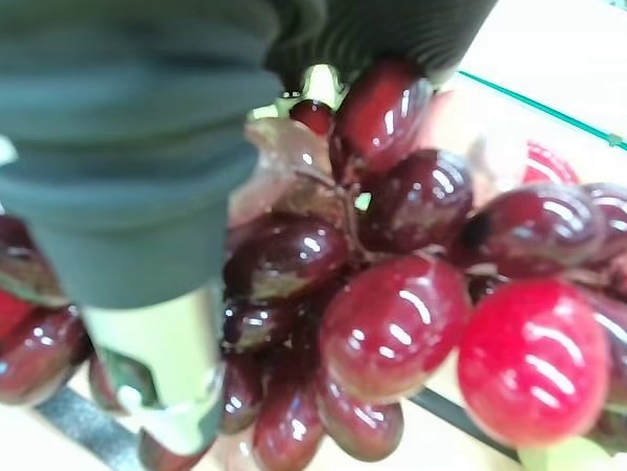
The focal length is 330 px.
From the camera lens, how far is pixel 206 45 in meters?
0.044

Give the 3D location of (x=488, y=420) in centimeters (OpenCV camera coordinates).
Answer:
(3.6, 3.8, 6.8)

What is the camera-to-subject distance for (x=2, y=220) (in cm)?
7.0

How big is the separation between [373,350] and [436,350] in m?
0.013

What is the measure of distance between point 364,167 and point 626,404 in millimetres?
75

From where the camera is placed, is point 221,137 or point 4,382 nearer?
point 221,137

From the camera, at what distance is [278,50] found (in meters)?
0.073

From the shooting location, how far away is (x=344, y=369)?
0.070 meters

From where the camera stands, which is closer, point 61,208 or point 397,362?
point 61,208

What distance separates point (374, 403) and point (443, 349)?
20 mm

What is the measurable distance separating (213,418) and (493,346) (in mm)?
62

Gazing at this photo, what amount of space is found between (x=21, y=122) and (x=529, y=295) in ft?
0.292

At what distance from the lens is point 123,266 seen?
50 mm

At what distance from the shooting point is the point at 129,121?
0.137 feet

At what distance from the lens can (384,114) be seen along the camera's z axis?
3.03 inches

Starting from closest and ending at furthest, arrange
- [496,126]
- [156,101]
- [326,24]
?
[156,101]
[326,24]
[496,126]

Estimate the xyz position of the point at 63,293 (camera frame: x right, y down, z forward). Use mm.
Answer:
(-57, 13, 73)

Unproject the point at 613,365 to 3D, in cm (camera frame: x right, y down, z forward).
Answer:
(6.1, 2.7, 6.8)

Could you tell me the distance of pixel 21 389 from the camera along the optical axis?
78mm

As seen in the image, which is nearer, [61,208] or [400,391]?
[61,208]

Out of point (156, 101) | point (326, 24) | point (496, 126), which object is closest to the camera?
point (156, 101)

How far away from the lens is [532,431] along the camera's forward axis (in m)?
0.067
